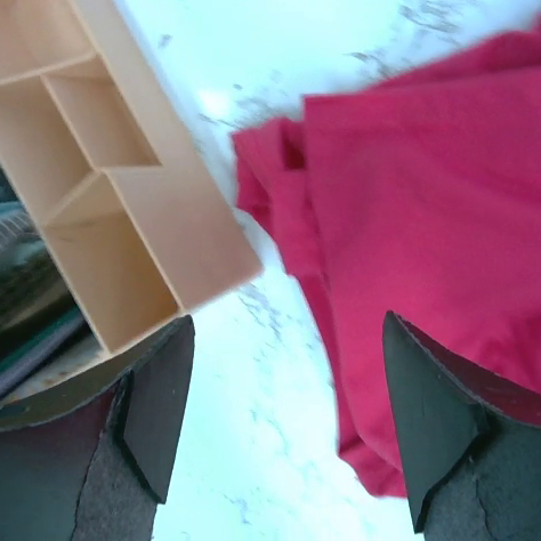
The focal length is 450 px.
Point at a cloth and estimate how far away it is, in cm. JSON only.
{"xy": [466, 195], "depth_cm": 21.8}
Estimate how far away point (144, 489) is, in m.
0.098
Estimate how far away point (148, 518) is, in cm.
10.1
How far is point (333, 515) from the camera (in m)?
0.319
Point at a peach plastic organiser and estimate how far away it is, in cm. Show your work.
Pixel: (81, 124)
Opposite edges: (10, 178), (163, 92)
Apparent size = sqrt((163 - 10)^2 + (178 - 92)^2) = 176 px
True size: about 10.6 cm
Depth = focal length * true size / apparent size = 450 * 10.6 / 176 = 27.1 cm
